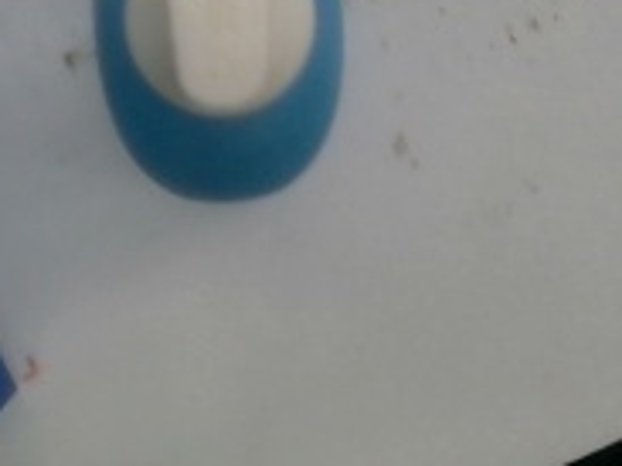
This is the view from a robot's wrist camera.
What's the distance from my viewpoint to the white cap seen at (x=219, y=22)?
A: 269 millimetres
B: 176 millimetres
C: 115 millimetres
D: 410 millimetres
C
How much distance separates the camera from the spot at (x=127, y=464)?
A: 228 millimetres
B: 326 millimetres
B
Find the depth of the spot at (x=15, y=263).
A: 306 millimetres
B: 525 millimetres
A
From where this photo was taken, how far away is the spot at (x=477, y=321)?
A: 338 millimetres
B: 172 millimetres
A
